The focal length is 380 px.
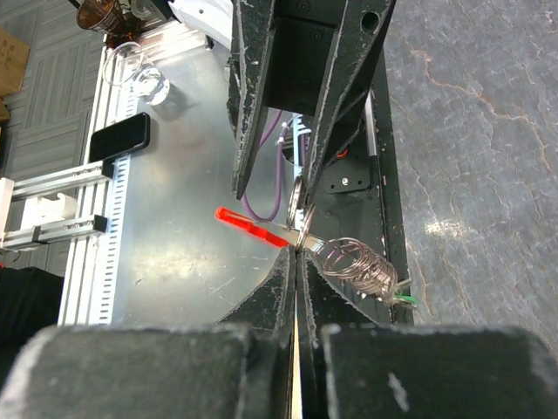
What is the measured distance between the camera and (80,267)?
714 millimetres

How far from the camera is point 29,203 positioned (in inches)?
32.39

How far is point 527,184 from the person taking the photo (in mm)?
447

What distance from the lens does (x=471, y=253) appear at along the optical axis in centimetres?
45.3

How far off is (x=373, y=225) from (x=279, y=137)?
8.56 inches

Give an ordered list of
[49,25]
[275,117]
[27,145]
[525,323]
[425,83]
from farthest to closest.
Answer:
[49,25] → [27,145] → [275,117] → [425,83] → [525,323]

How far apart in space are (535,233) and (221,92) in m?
0.548

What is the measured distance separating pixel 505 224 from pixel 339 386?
496 mm

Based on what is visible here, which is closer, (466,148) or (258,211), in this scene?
(466,148)

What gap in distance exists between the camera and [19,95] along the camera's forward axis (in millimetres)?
2504

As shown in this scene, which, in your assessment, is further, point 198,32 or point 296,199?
point 198,32

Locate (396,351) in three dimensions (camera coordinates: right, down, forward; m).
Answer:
(0.010, 0.012, 0.032)

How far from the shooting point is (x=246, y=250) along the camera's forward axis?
0.581m

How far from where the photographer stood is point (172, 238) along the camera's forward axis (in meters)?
0.644

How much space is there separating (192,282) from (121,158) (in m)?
0.310

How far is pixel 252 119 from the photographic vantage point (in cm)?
15.4

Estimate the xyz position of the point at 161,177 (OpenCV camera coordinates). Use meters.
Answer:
(-0.211, -0.058, 0.694)

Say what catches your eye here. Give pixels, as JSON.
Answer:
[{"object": "short coiled chain", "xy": [360, 270]}, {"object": "small green tag", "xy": [404, 298]}]
